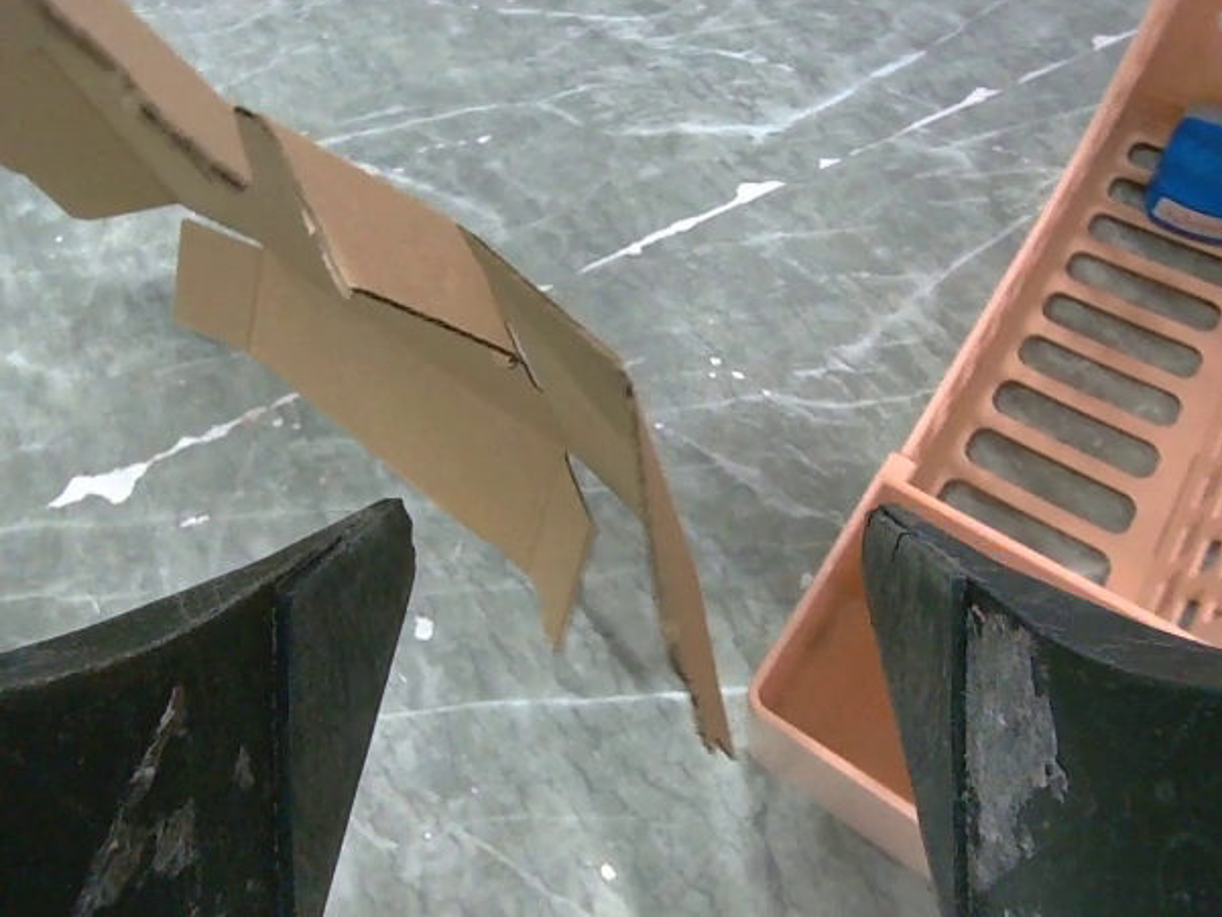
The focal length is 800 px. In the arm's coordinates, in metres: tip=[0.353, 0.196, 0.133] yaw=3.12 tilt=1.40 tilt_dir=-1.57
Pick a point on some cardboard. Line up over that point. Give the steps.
Cardboard: pixel (295, 285)
Where the gripper would land: (690, 666)
Offset right in the image ≈ -0.150 m
Offset up in the image ≈ 0.139 m
Image right, in the arm's axes = (cos(yaw), sin(yaw)) = (cos(3.12), sin(3.12)) = (-1.000, 0.022)
Image up, in the arm's axes = (-sin(yaw), cos(yaw)) = (-0.022, -1.000)
Move = offset right × image right + offset up × image up = -0.150 × (-1.000, 0.022) + 0.139 × (-0.022, -1.000) = (0.147, -0.142) m
Goal = tip + move = (0.353, 0.196) + (0.147, -0.142) = (0.500, 0.054) m
Distance to move = √(0.147² + (-0.142)²) = 0.204 m
Lined up to begin with (within 0.02 m)? 0.204 ≥ 0.02, so no
